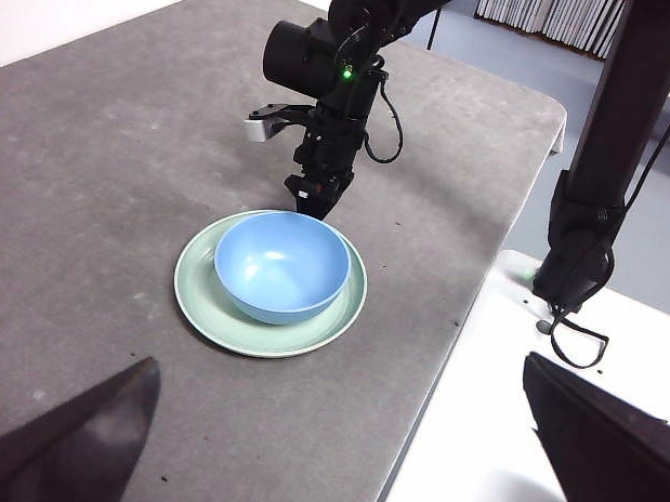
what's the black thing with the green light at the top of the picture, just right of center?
It's a robot arm.
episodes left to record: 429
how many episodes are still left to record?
There are 429 episodes left to record.
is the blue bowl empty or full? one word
Empty
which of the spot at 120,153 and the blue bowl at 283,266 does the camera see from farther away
The spot at 120,153
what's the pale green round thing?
It's a plate.
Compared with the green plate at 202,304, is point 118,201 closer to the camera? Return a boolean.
False
